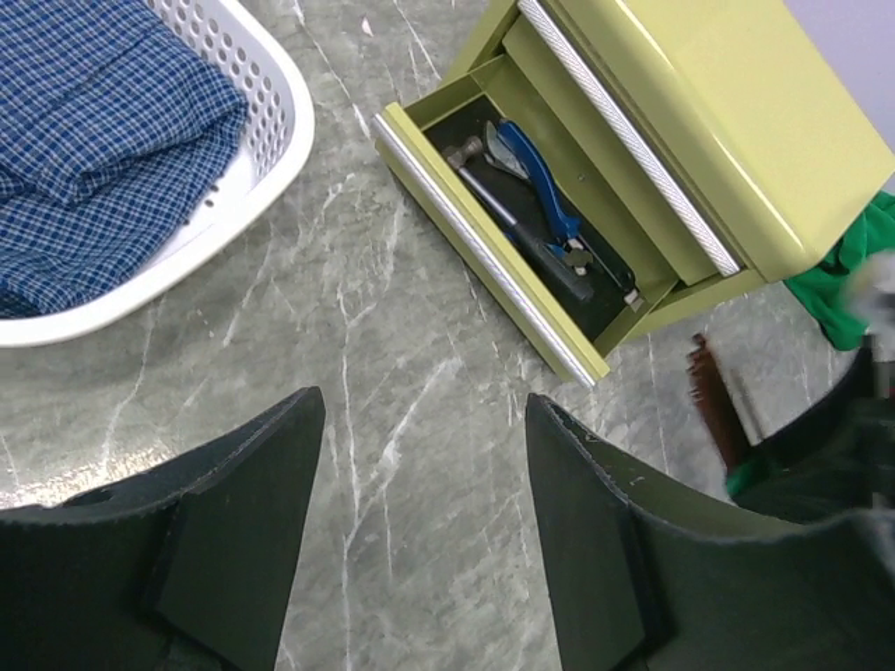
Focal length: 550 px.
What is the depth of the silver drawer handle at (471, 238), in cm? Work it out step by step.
Actual size ≈ 24.1 cm
Edge pixels: (373, 117), (590, 386)
Apparent size = √((590 - 373)² + (386 - 117)²) = 346 px
Distance = focal length · actual size / apparent size = 550 · 24.1 / 346 = 38.3 cm
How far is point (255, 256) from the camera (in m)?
0.38
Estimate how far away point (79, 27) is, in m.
0.32
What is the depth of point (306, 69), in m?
0.44
